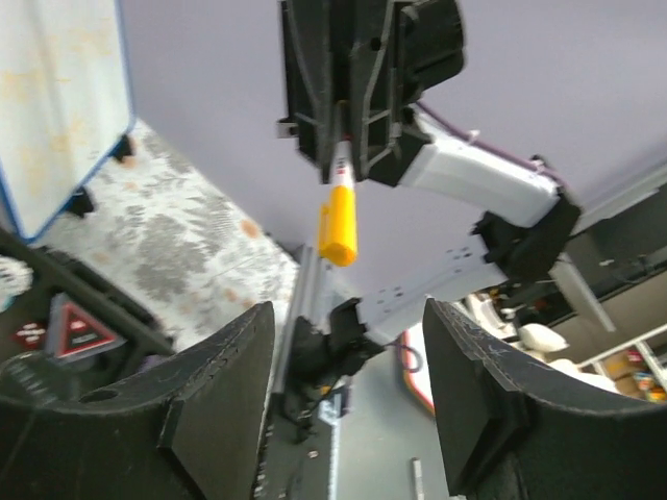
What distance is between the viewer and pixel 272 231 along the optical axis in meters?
0.942

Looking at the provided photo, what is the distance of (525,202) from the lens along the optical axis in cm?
47.2

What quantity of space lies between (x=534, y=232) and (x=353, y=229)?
1.267ft

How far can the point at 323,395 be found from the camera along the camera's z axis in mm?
691

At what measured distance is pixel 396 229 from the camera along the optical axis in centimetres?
93.1

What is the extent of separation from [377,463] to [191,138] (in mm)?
656

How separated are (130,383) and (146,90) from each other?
83.0 centimetres

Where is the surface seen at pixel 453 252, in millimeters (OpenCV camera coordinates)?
(157, 3, 575)

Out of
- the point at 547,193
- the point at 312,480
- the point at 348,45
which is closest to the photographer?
the point at 348,45

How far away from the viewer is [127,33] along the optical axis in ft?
2.451

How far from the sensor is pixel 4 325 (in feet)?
1.196

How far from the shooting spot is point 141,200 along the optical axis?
2.108 ft

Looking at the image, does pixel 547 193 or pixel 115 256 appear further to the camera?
pixel 115 256

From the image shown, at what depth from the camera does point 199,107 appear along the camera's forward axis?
81.0 cm

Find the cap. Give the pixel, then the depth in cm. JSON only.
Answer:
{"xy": [340, 221], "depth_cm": 17.6}

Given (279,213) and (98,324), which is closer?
(98,324)

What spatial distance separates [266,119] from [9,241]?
0.497 meters

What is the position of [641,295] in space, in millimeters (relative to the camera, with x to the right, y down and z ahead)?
(2820, 414, 3907)

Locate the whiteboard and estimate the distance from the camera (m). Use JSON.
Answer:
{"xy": [39, 94], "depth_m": 0.433}
